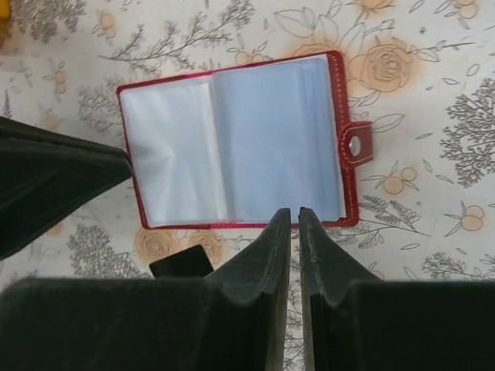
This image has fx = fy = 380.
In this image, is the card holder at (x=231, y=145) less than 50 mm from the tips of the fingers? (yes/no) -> No
